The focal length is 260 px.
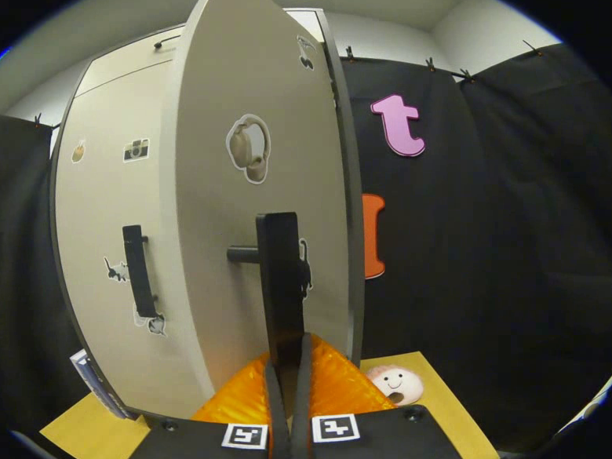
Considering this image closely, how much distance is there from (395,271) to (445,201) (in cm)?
33.5

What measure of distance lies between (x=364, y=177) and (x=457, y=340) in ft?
2.64

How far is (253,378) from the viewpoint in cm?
9.4

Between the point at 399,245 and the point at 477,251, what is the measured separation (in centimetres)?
34.2

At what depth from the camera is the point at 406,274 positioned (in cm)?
79.0

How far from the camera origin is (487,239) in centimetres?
78.7

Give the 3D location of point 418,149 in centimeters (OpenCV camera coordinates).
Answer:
(39.9, -32.3, 78.5)

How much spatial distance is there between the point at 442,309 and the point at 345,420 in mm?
924

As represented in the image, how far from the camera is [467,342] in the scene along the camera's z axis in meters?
0.78

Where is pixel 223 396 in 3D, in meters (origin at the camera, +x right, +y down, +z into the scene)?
(-0.032, 0.076, 0.076)

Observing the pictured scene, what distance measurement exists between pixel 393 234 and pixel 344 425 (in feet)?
2.57

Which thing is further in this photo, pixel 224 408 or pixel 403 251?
pixel 403 251

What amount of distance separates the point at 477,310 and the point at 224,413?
1058mm

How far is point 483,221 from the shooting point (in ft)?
2.59

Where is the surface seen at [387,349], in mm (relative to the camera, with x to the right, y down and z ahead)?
(313, 493, 795)

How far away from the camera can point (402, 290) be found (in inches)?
31.12

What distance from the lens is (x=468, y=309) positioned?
786mm

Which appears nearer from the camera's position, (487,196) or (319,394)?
(319,394)

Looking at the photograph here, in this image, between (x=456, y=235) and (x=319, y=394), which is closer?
(x=319, y=394)

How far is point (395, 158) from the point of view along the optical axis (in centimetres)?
78.2

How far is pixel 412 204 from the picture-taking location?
2.578 feet
